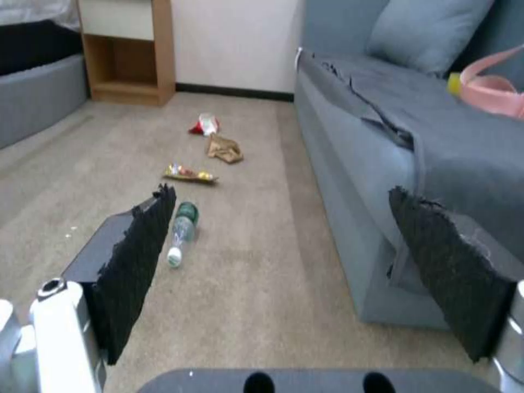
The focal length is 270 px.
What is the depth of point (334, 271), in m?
0.675
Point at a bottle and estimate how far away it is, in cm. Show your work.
Location: (186, 217)
Opposite edges: (172, 232), (192, 237)
Size in pixels = sqrt((192 - 172)^2 + (237 - 232)^2) = 21 px
Physical size: about 5.2 cm
Distance from the camera = focal length * physical size / size in pixels = 270 * 5.2 / 21 = 66.9 cm
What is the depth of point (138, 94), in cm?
152.9
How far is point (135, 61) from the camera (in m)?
1.687
